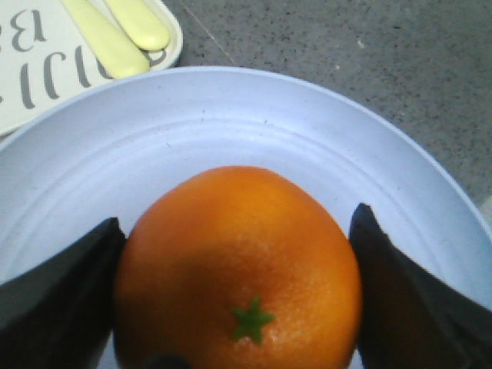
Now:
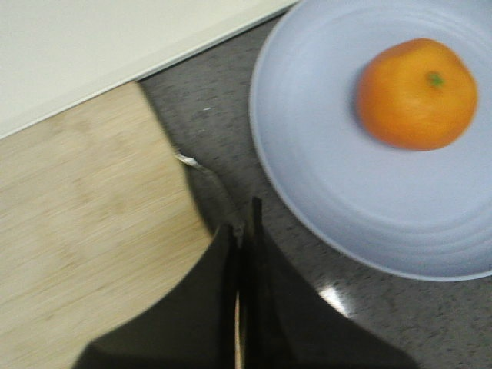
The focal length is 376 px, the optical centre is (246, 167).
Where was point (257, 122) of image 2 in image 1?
out of view
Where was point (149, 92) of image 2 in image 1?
out of view
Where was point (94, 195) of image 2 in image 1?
out of view
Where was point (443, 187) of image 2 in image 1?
out of view
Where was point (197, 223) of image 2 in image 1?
out of view
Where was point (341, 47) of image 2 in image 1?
[119, 183]
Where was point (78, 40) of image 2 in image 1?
out of view
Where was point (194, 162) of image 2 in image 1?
out of view
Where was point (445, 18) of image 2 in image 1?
[280, 132]
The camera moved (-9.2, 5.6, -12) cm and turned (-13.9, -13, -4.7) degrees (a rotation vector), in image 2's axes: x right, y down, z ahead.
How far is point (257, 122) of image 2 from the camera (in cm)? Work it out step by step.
Match in image 1: out of view, so can't triangulate
Depth by eye ~ 25.9 cm
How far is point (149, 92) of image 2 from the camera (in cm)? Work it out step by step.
Match in image 1: out of view, so can't triangulate
Depth by eye ~ 29.8 cm
